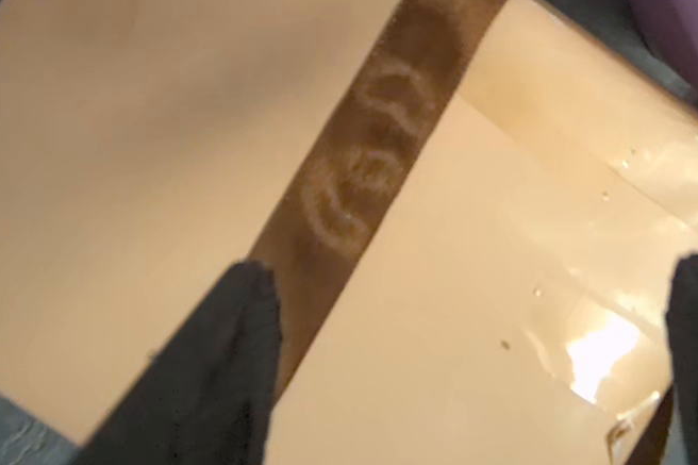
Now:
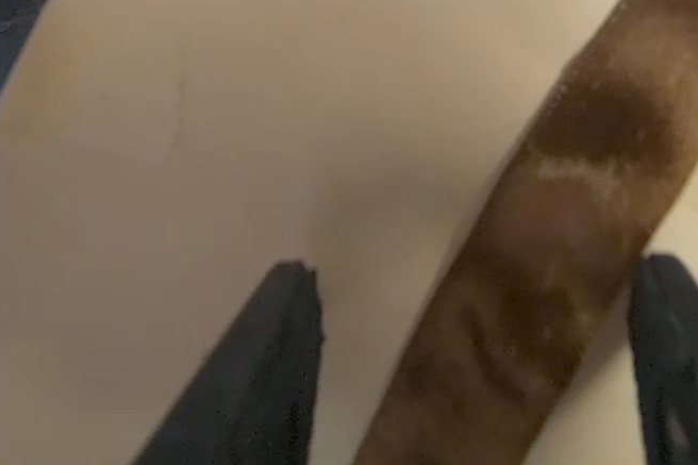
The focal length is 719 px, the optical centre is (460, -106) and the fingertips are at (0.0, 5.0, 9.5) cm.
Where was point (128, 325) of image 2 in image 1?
[81, 164]
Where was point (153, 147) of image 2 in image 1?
[113, 40]
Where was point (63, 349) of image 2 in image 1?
[30, 180]
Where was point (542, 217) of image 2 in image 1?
[370, 95]
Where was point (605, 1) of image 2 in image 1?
out of view
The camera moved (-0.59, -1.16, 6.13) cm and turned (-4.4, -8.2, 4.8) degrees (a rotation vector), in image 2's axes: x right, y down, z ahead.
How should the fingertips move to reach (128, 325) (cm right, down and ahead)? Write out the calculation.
In image 1: (81, 164)
Lens distortion: small
Without the rotation = (81, 164) rotated by (4.4, 8.2, -4.8) degrees = (231, 113)
Disparity in y = 113 - 325 = -212 px
Pixels from centre = 113 - (-106) = 219 px
Depth = (focal length · move down - pixels from centre · move ahead) / disparity = (719 · (-1.16) - 219 · 6.13) / (-212) = (-834.04 - 1342.47) / (-212) = -2176.51 / (-212) = 10.3 cm
Right of the camera ≈ -4.7 cm
Down from the camera ≈ 5.8 cm
Offset = (right, down, depth) - fingertips = (-4.7, 5.8, 10.3) - (0.0, 5.0, 9.5) = (-4.7, 0.8, 0.8) cm
Between the fingers? maybe
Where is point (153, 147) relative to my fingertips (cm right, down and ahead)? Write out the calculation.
In image 1: (113, 40)
Lens distortion: small
Without the rotation = (113, 40) rotated by (4.4, 8.2, -4.8) degrees = (246, -1)
Disparity in y = -1 - 147 = -148 px
Pixels from centre = -1 - (-106) = 105 px
Depth = (focal length · move down - pixels from centre · move ahead) / disparity = (719 · (-1.16) - 105 · 6.13) / (-148) = (-834.04 - 643.65) / (-148) = -1477.69 / (-148) = 10.0 cm
Right of the camera ≈ -4.3 cm
Down from the camera ≈ 3.3 cm
Offset = (right, down, depth) - fingertips = (-4.3, 3.3, 10.0) - (0.0, 5.0, 9.5) = (-4.3, -1.7, 0.5) cm
Between the fingers? maybe
